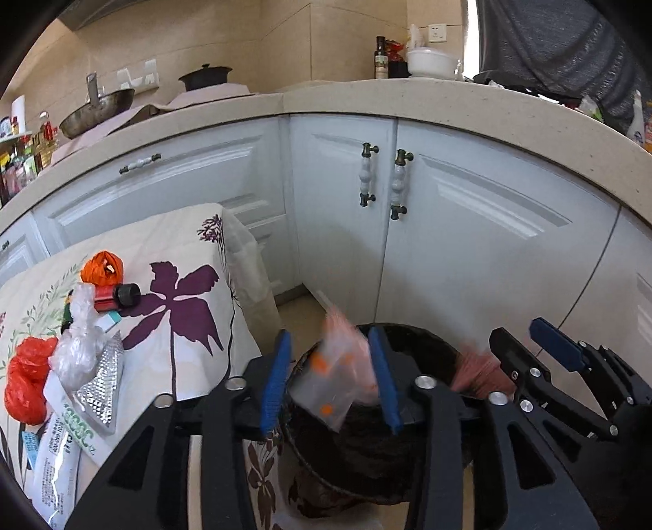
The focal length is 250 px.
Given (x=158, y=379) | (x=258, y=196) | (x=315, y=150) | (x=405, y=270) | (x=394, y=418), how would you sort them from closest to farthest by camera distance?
(x=394, y=418) → (x=158, y=379) → (x=405, y=270) → (x=315, y=150) → (x=258, y=196)

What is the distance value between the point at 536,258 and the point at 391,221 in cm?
26.5

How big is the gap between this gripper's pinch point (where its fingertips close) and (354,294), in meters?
0.53

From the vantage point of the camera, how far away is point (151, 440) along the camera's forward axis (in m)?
0.05

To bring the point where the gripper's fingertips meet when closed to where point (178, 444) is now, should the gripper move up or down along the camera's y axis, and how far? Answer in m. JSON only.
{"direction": "down", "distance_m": 0.022}

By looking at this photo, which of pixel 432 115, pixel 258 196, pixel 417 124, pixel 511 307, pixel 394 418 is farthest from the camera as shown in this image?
pixel 258 196

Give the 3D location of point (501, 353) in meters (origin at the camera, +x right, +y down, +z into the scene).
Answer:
(0.106, 0.049, 0.121)

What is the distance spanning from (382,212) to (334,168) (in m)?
0.17

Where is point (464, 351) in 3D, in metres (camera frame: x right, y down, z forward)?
(0.237, 0.137, 0.380)

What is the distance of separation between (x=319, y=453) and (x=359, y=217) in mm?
439

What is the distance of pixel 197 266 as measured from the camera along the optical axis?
0.716ft

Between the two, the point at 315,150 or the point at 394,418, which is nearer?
the point at 394,418

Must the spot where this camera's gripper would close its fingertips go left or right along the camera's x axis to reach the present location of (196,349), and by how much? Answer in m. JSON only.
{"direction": "left", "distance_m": 0.089}

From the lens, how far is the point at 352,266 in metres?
0.61

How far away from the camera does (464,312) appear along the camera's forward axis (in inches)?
14.11

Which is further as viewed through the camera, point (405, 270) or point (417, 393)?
point (405, 270)

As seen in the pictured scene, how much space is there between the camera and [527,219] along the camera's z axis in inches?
8.76

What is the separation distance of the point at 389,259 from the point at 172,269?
38.5 centimetres

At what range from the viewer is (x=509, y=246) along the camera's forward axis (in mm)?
256

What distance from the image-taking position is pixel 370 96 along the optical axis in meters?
0.32

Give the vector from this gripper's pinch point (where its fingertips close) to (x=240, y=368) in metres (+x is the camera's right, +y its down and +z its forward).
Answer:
(-0.084, 0.055, 0.084)

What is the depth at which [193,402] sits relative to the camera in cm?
7.3

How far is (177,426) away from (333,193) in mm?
564

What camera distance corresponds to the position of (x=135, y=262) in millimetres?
228

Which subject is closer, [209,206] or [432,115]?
[432,115]

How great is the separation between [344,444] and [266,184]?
2.224 ft

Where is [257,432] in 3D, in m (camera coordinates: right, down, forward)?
(-0.023, 0.050, 0.065)
